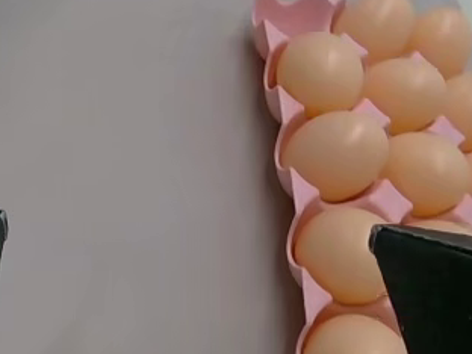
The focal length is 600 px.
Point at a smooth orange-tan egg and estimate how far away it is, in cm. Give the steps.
Pixel: (318, 68)
Opposite edges: (277, 74), (362, 74)
Size in the image = 362 - 277 = 85 px
True size ~ 4.1 cm
Depth = focal length * true size / size in the image = 600 * 4.1 / 85 = 28.9 cm
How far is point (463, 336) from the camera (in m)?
0.078
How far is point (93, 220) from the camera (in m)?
0.255
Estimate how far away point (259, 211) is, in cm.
28.6
